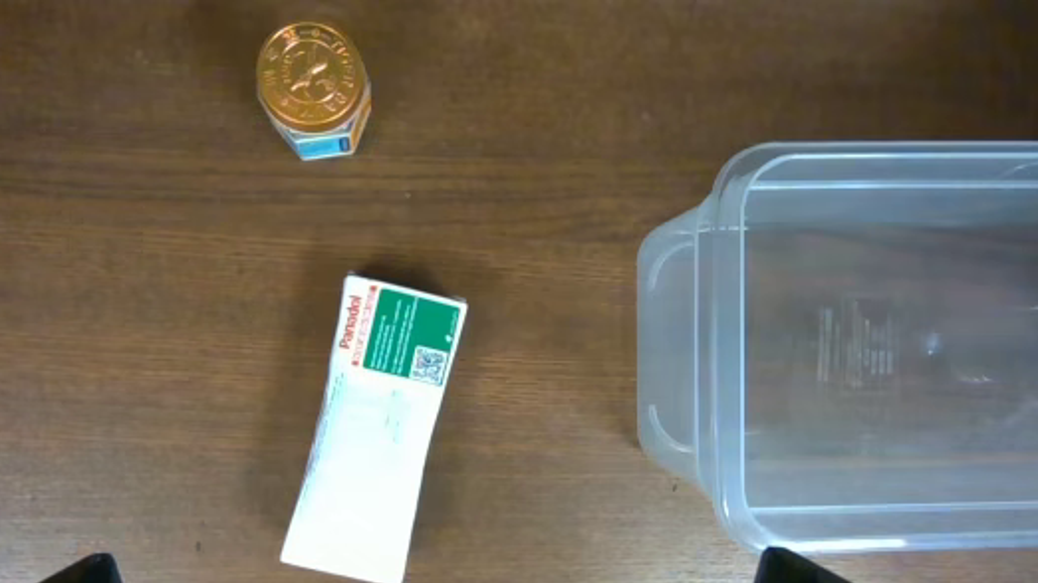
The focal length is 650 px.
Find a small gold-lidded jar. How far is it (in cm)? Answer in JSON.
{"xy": [312, 76], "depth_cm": 23.6}
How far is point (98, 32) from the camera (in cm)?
28.0
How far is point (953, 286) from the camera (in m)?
0.314
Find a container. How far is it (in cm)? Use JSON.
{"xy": [860, 286], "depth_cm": 31.0}
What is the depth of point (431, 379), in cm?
26.3
